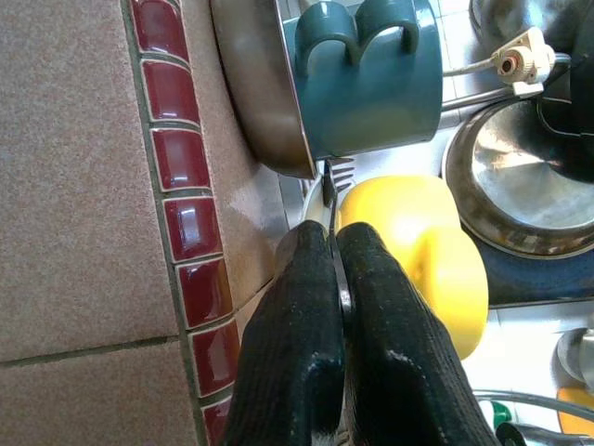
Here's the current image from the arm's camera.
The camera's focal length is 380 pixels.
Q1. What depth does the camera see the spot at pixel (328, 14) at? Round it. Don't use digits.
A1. Fifteen centimetres.

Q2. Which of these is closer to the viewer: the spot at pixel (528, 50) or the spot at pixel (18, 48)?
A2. The spot at pixel (18, 48).

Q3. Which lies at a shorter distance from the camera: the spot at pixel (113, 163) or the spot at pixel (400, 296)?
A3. The spot at pixel (400, 296).

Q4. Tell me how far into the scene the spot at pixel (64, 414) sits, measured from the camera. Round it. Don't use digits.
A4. Eleven centimetres.

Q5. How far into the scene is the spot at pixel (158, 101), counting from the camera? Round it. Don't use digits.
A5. Eleven centimetres.

